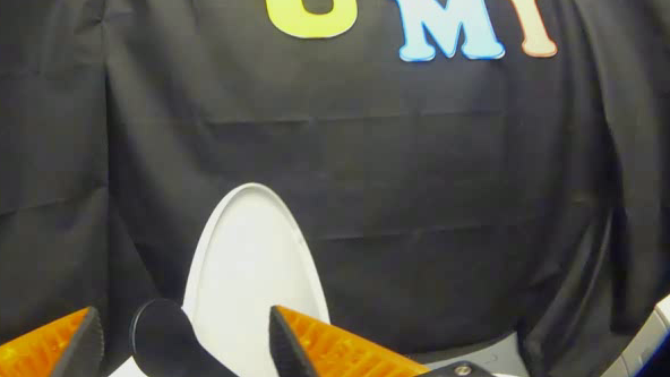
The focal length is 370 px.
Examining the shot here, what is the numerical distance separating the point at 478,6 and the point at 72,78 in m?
1.32

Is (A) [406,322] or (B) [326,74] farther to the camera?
(A) [406,322]

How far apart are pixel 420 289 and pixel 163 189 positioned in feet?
3.01

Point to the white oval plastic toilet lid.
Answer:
[250, 264]

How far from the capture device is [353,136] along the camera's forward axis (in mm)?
1096

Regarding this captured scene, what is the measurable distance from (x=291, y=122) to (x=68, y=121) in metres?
0.63

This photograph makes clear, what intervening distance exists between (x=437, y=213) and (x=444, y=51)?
22.64 inches

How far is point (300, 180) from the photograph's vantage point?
1.09 meters

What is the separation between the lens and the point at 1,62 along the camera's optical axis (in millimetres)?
525

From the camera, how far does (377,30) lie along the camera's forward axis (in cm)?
106.0

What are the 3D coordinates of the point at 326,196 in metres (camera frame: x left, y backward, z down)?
(0.024, -1.113, 0.027)

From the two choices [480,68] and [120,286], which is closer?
[120,286]

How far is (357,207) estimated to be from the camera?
3.720 feet

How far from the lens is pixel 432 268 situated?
121.1 centimetres

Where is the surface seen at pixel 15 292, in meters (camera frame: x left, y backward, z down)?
(0.696, -0.589, 0.310)

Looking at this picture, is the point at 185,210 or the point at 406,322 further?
the point at 406,322

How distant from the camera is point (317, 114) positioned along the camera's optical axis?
42.02 inches

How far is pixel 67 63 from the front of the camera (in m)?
0.73
